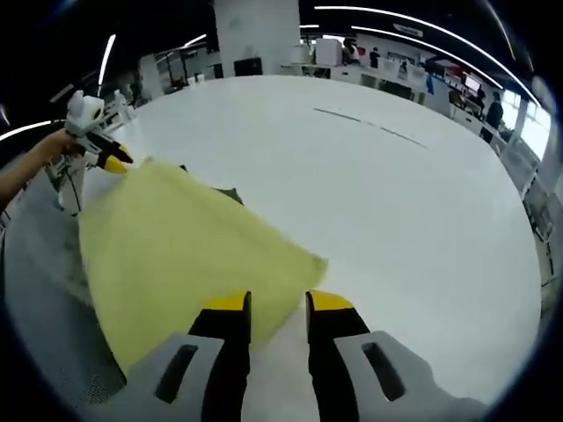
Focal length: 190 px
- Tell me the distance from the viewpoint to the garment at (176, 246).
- around 17.0 centimeters
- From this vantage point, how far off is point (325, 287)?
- around 13.9 centimeters
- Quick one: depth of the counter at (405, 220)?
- around 17.6 centimeters
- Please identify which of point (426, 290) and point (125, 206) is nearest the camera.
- point (426, 290)
